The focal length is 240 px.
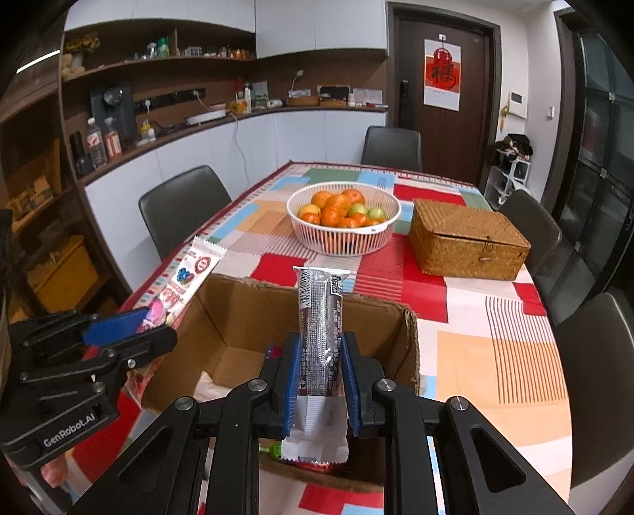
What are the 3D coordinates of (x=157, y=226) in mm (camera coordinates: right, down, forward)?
(-558, -160, 688)

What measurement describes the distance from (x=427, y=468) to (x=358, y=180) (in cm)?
90.4

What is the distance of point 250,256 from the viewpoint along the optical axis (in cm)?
50.5

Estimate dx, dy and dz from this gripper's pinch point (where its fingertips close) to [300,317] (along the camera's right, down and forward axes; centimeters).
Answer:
(-1.1, -1.4, -0.8)

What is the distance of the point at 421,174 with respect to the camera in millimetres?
942

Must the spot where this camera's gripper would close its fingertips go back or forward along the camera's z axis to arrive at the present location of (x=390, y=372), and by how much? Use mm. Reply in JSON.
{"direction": "forward", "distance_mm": 99}

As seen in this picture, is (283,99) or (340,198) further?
(283,99)

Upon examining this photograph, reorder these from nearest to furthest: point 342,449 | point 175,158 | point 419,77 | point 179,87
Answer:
point 342,449, point 175,158, point 179,87, point 419,77

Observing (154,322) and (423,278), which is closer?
(154,322)

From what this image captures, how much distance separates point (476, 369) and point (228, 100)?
2.355 meters

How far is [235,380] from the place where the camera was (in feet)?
0.935

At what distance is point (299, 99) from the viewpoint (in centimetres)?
161.3

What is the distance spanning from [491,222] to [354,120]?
1.517m

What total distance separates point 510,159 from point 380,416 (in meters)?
2.121

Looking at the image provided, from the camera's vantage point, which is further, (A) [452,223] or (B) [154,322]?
(A) [452,223]

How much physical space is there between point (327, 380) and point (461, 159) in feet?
8.080

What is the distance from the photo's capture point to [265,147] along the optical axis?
5.501 ft

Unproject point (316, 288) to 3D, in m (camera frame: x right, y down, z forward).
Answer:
(-0.002, 0.008, 0.125)

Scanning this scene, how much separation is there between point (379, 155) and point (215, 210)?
1.072 m

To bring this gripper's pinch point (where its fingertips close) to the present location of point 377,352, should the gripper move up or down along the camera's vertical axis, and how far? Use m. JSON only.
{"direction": "down", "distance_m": 0.048}

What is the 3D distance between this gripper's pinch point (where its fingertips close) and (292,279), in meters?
0.321

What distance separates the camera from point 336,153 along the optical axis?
69.27 inches

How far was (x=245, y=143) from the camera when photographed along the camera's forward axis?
1432 mm

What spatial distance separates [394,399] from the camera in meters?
0.069

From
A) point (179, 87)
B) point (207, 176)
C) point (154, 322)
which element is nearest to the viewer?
point (154, 322)

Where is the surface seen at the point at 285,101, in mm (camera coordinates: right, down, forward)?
(-311, -1534, 1777)

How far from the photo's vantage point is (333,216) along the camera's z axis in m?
0.473
